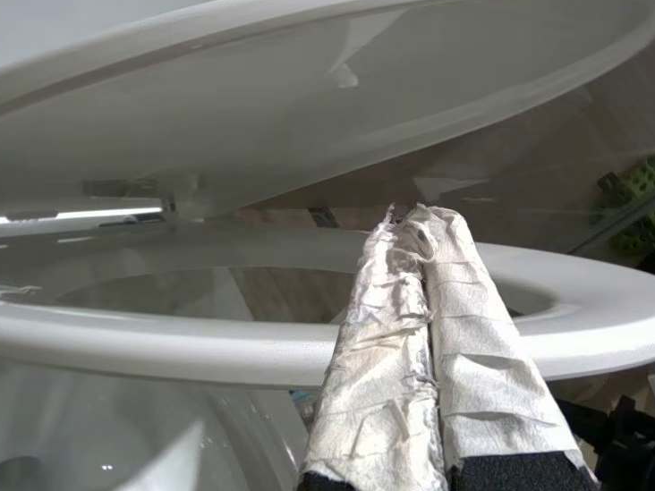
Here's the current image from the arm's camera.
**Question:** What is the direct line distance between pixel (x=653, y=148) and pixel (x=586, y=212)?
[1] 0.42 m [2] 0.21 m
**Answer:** [2] 0.21 m

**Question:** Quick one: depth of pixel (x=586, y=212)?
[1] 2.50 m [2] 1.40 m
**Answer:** [2] 1.40 m

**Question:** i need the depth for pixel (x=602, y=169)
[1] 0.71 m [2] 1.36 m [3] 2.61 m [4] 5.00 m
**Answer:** [2] 1.36 m

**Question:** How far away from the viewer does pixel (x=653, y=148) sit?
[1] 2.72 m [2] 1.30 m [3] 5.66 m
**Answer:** [2] 1.30 m

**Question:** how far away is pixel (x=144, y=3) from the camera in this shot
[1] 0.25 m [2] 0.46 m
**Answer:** [2] 0.46 m

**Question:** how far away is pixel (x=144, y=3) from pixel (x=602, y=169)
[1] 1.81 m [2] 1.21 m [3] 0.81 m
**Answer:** [2] 1.21 m

